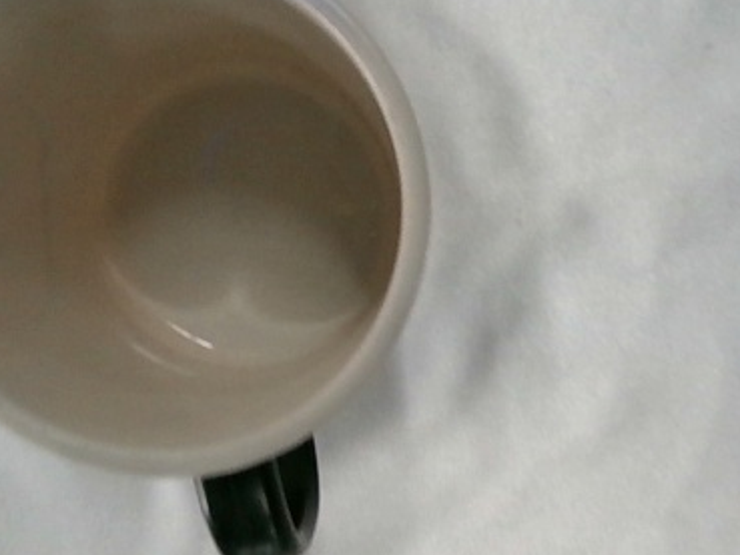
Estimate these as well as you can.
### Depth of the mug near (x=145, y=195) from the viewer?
0.222 metres from the camera.

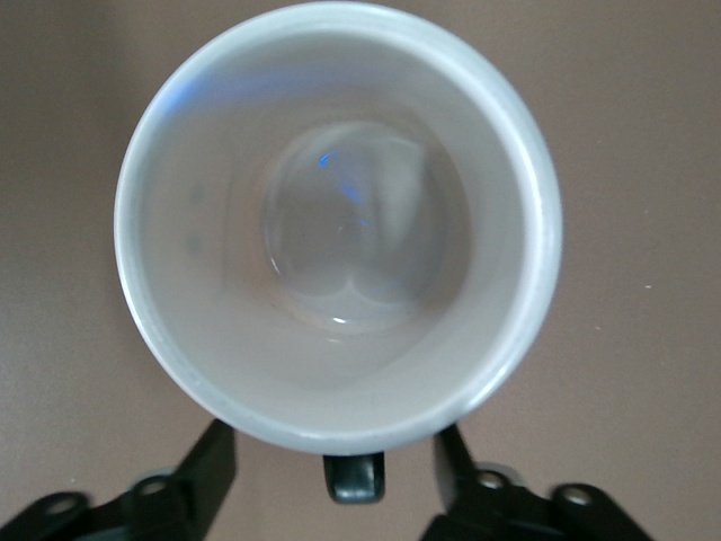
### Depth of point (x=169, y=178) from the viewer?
0.105 metres from the camera.

